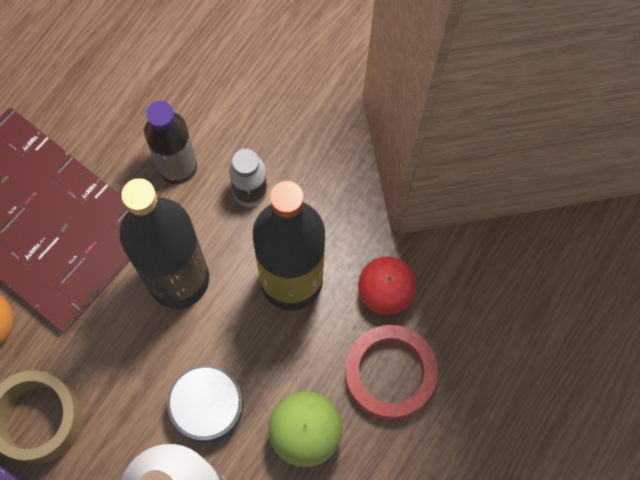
camera depth of the bottle at (x=248, y=178) - 1163 mm
the bottle at (x=248, y=178) → the can at (x=205, y=403) length - 263 mm
the roll of tape at (x=67, y=425) depth value - 1111 mm
the bottle at (x=248, y=178) physical width - 41 mm
the can at (x=205, y=403) camera depth - 1133 mm
gripper opening for the can at (x=205, y=403) - 83 mm
